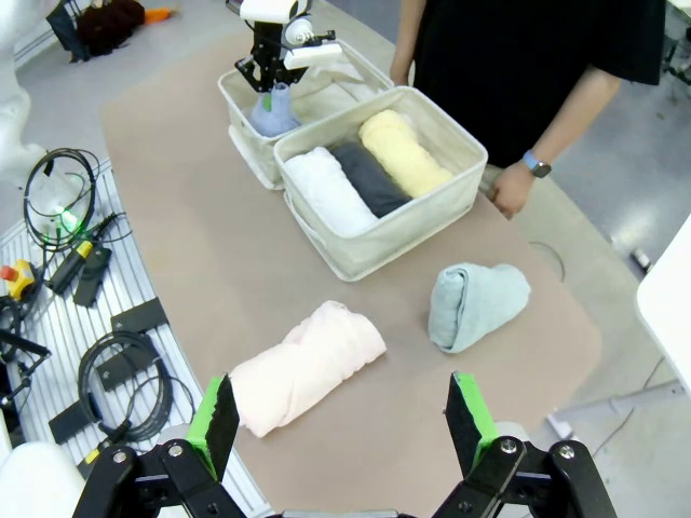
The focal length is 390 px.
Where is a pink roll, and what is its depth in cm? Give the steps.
Location: (308, 367)
Edge pixels: (283, 341), (323, 397)
Apparent size = sqrt((323 - 283)^2 + (397 - 341)^2) = 69 px
Real size: about 9.4 cm
Distance from the camera = focal length * real size / apparent size = 390 * 9.4 / 69 = 53.1 cm
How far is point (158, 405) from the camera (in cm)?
67.5
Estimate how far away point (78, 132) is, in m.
2.091
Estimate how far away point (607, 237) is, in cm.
168.6
